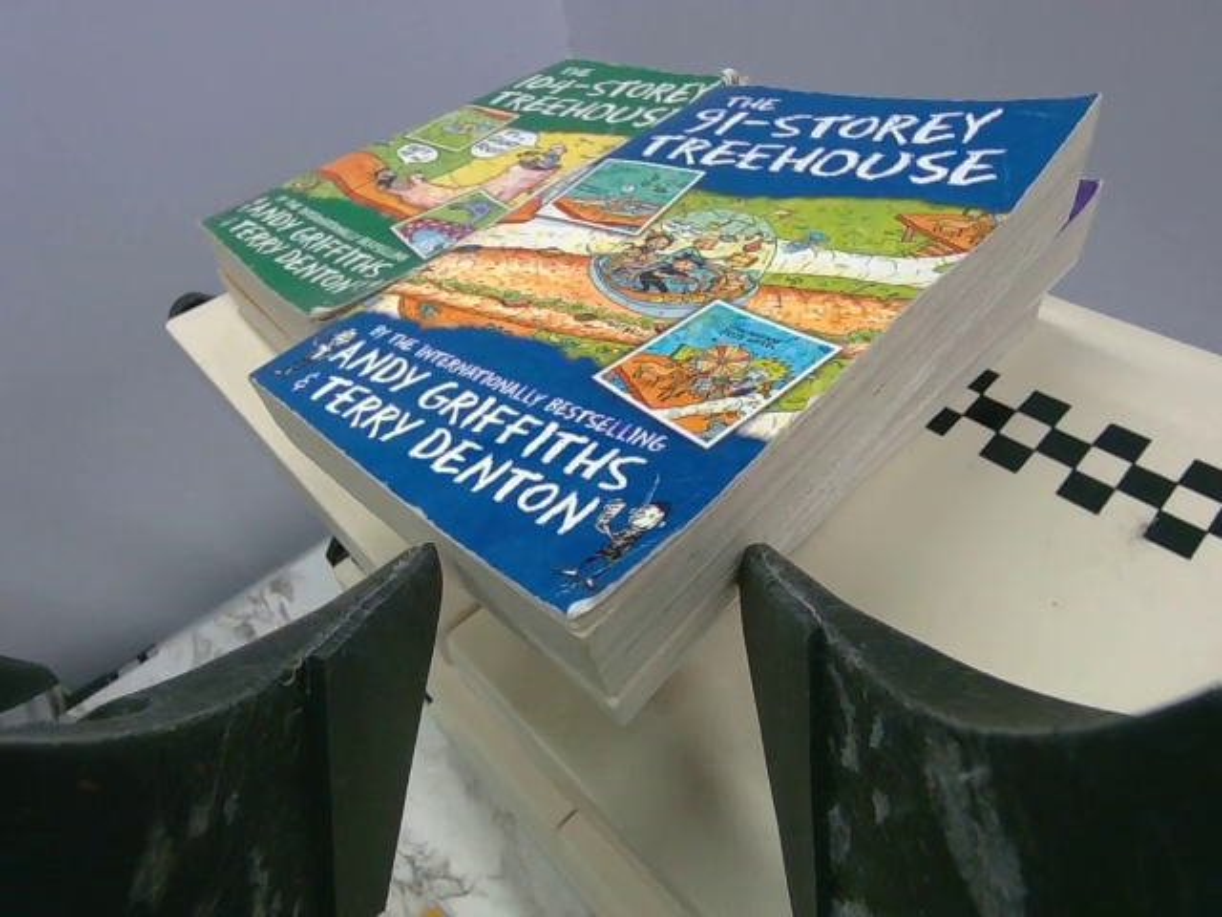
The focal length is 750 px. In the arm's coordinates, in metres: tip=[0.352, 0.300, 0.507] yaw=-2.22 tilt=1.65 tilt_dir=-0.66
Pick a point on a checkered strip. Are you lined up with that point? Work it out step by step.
Checkered strip: at (1152, 488)
Where the gripper would land if lowered straight down: (587, 562)
Offset right in the image ≈ 0.158 m
Offset up in the image ≈ 0.057 m
Image right, in the arm's axes = (cos(yaw), sin(yaw)) = (cos(-2.22), sin(-2.22)) = (-0.605, -0.797)
Image up, in the arm's axes = (-sin(yaw), cos(yaw)) = (0.797, -0.605)
Move = offset right × image right + offset up × image up = 0.158 × (-0.605, -0.797) + 0.057 × (0.797, -0.605) = (-0.050, -0.160) m
Target = tip + move = (0.352, 0.300) + (-0.050, -0.160) = (0.302, 0.140) m
Distance to move = √((-0.050)² + (-0.160)²) = 0.168 m
Lined up (within 0.02 m)? 0.168 ≥ 0.02, so no
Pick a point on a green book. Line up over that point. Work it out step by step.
Green book: at (302, 249)
Where the gripper would land if lowered straight down: (587, 562)
Offset right in the image ≈ -0.110 m
Offset up in the image ≈ 0.155 m
Image right, in the arm's axes = (cos(yaw), sin(yaw)) = (cos(-2.22), sin(-2.22)) = (-0.605, -0.797)
Image up, in the arm's axes = (-sin(yaw), cos(yaw)) = (0.797, -0.605)
Move = offset right × image right + offset up × image up = -0.110 × (-0.605, -0.797) + 0.155 × (0.797, -0.605) = (0.190, -0.006) m
Target = tip + move = (0.352, 0.300) + (0.190, -0.006) = (0.542, 0.294) m
Distance to move = √(0.190² + (-0.006)²) = 0.190 m
Lined up to begin with (within 0.02 m)? 0.190 ≥ 0.02, so no
